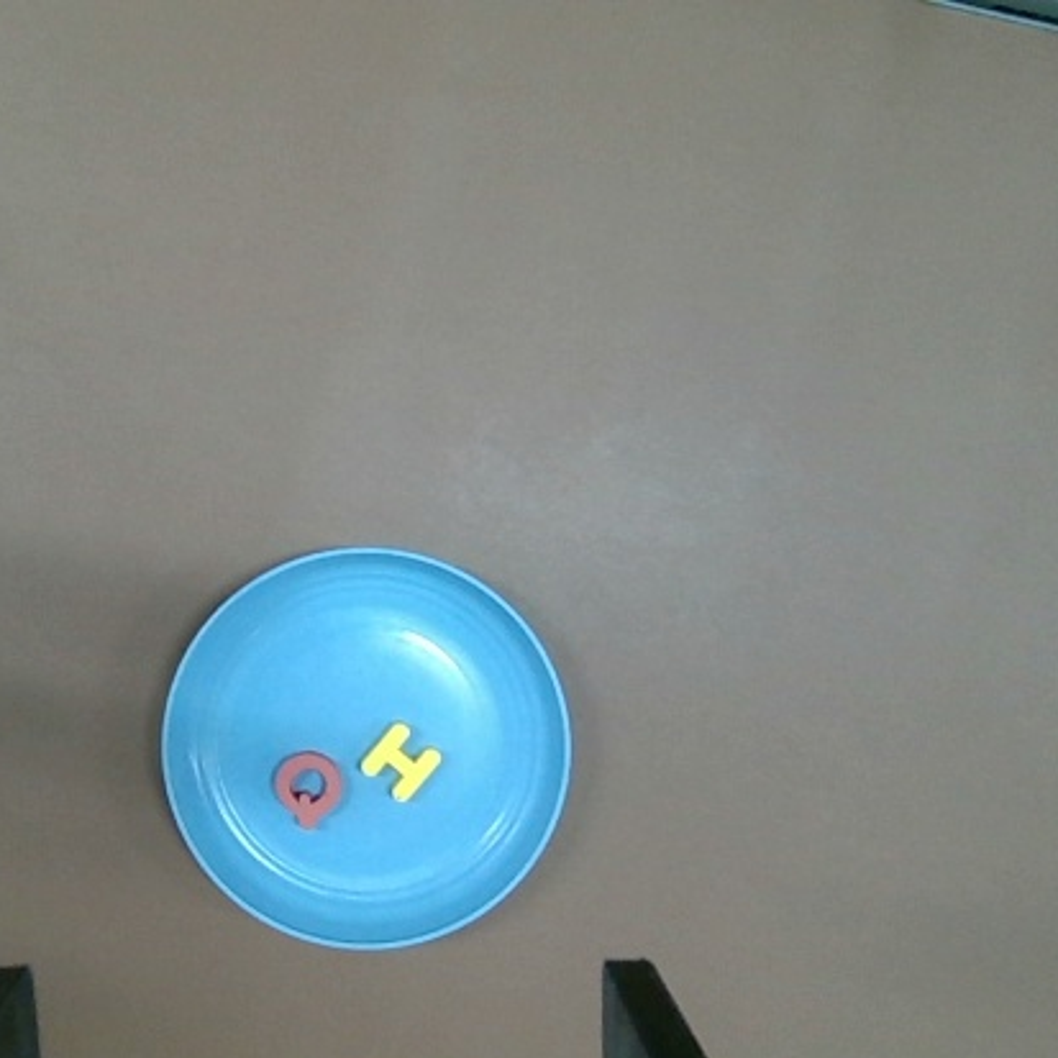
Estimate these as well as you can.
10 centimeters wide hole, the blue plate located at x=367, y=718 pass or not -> no
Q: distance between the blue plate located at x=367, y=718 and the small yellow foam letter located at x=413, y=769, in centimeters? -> 3.4 centimeters
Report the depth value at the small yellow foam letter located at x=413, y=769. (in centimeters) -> 49.1 centimeters or so.
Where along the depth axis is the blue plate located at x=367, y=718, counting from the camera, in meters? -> Maybe 0.495 meters.
